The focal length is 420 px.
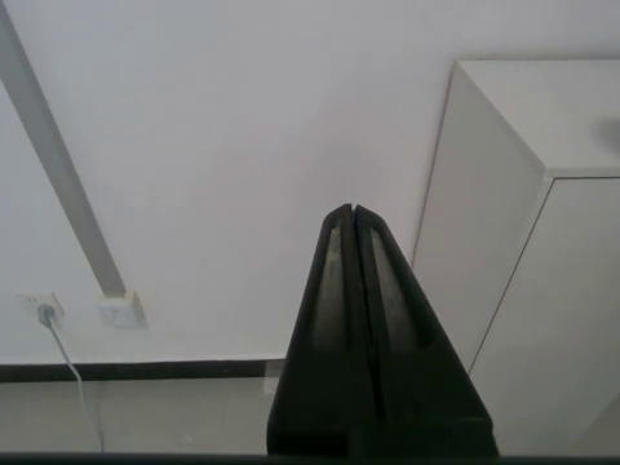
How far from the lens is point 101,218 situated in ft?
2.141

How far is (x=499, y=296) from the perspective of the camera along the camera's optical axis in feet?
1.329

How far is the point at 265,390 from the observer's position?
2.961 ft

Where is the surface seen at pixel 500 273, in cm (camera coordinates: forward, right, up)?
(40.2, 18.4, -3.9)

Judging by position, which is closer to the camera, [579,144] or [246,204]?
[579,144]

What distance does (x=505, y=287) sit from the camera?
39.3cm

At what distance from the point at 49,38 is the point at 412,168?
0.489m

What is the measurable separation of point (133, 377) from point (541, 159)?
89.0 cm

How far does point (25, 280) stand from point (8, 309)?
9.6 centimetres

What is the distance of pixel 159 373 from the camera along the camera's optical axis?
89.7 centimetres

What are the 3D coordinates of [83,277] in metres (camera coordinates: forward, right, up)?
(0.728, -0.392, -0.077)

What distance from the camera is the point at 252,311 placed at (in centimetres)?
79.9

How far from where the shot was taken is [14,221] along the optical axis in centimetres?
65.2

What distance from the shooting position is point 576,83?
0.444 meters

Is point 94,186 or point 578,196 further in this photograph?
point 94,186

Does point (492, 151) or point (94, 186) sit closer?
point (492, 151)

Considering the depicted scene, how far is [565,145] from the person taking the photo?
0.338 meters

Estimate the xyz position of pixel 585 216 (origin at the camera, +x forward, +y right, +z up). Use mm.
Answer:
(338, 226, 13)

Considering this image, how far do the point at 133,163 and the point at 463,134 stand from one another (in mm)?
442

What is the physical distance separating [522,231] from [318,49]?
32.2cm

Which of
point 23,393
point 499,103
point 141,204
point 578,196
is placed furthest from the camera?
point 23,393

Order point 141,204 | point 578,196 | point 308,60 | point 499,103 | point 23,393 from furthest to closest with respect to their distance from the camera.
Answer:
point 23,393, point 141,204, point 308,60, point 499,103, point 578,196

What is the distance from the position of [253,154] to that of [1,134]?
13.12 inches
